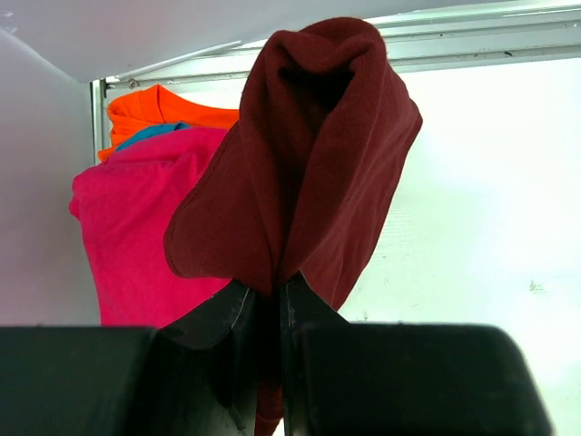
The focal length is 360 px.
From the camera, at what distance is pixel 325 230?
0.400 feet

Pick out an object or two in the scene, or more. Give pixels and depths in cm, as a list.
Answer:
- pink t-shirt [137,228]: 36.4 cm

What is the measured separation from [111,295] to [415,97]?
0.406m

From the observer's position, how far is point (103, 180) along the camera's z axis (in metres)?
0.346

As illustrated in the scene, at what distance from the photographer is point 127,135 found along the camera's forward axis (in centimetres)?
42.9

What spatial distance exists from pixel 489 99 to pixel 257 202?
400mm

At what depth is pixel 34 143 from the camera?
1.286 feet

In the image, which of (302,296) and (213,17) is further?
(213,17)

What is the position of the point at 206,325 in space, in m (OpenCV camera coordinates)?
(-0.017, 0.022, 0.077)

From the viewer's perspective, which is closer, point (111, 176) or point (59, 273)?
point (111, 176)

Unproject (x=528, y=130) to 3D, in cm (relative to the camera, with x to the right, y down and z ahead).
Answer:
(27.8, -10.7, 40.1)

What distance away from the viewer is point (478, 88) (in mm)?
406

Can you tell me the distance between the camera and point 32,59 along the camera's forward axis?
0.395 m

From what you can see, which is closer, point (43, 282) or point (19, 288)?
point (19, 288)

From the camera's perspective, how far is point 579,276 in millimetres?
394

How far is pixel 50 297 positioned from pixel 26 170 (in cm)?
14.4

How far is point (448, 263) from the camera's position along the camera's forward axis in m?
0.407

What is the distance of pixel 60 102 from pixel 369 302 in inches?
17.74
